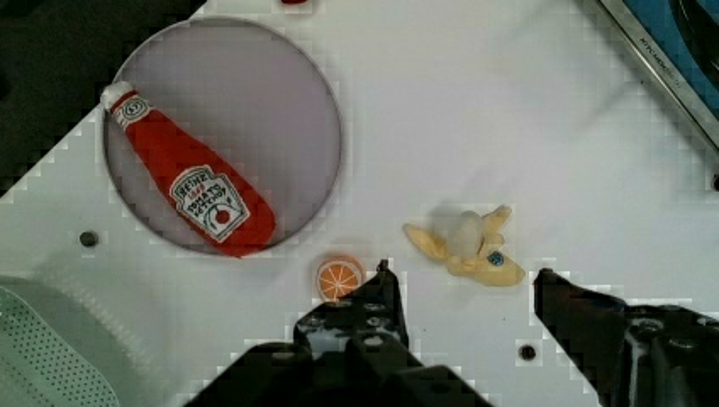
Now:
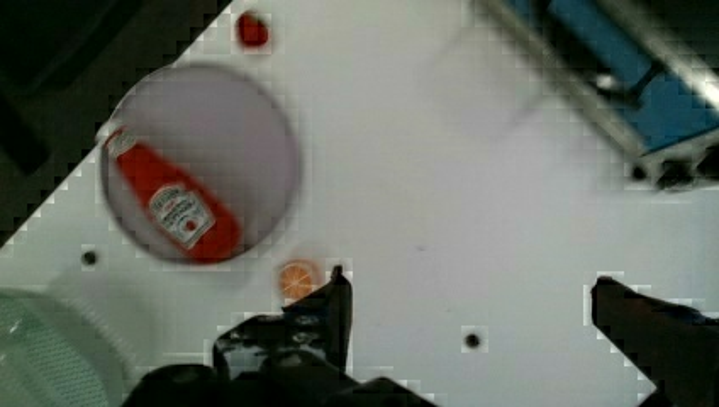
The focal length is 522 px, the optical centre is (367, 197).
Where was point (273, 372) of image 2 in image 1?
on the gripper
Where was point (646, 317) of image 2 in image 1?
on the gripper
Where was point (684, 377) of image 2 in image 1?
on the gripper
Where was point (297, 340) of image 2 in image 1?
on the gripper
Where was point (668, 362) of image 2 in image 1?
on the gripper
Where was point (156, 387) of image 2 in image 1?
on the gripper
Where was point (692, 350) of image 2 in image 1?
on the gripper
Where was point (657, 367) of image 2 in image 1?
on the gripper
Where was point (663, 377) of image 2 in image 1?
on the gripper
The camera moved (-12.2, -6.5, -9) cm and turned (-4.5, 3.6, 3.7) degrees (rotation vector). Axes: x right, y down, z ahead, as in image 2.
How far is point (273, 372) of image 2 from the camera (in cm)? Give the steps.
In image 1: it moves with the camera, so can't triangulate
Estimated depth ≈ 9.9 cm
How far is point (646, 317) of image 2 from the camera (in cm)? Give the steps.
In image 1: it moves with the camera, so can't triangulate
Estimated depth ≈ 14.1 cm
